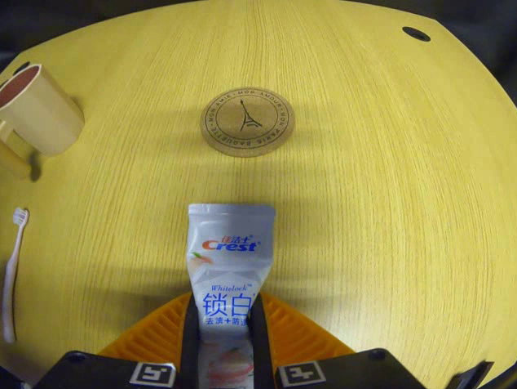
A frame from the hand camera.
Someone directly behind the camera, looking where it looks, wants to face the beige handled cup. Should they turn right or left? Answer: left
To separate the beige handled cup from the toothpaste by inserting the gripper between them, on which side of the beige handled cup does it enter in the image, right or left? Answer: right
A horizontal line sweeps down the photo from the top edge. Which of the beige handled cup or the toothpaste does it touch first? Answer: the beige handled cup
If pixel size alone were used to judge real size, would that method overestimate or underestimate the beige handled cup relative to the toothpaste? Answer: underestimate
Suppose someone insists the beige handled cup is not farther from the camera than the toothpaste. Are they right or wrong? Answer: wrong
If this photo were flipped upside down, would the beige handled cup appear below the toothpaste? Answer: yes
